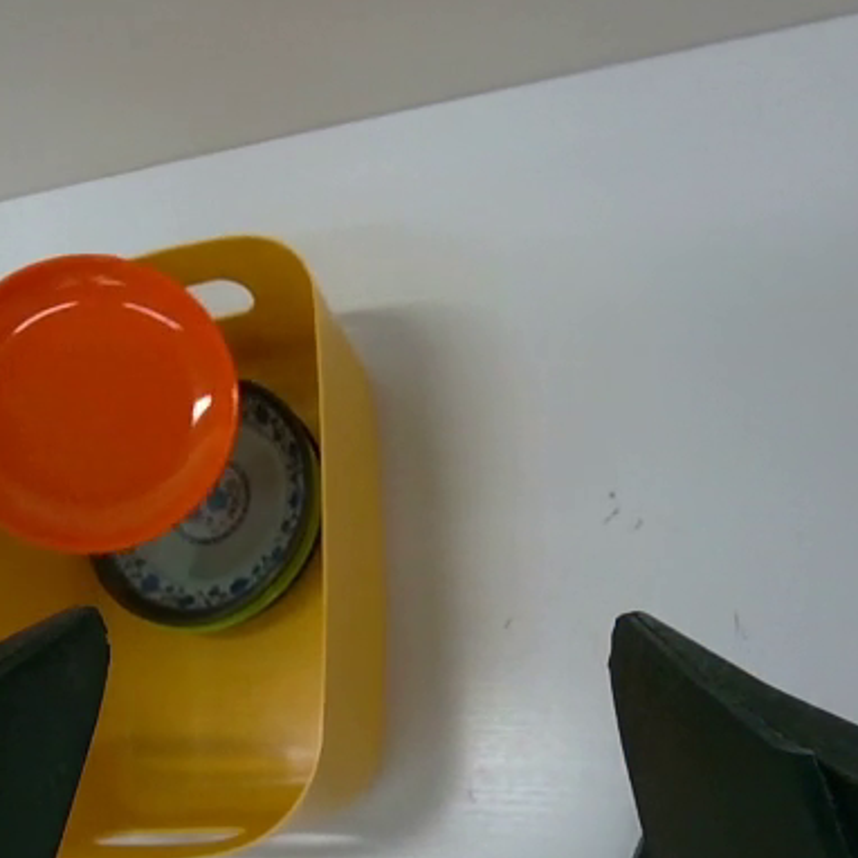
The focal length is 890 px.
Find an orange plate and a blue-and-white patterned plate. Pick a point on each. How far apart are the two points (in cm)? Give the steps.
Orange plate: at (86, 371), depth ≈ 44.9 cm
Blue-and-white patterned plate: at (192, 578), depth ≈ 51.4 cm
Difference in the image plane ≈ 11.7 cm
Depth difference = 51.4 - 44.9 = 6.5 cm
Total distance = sqrt(difference in the image plane^2 + depth difference^2) = sqrt(11.7^2 + 6.5^2) = 13.4 cm
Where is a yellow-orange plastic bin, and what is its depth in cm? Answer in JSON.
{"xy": [245, 726], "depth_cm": 51.2}
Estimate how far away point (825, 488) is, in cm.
44.4
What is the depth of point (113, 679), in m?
0.544
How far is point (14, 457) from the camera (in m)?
0.446
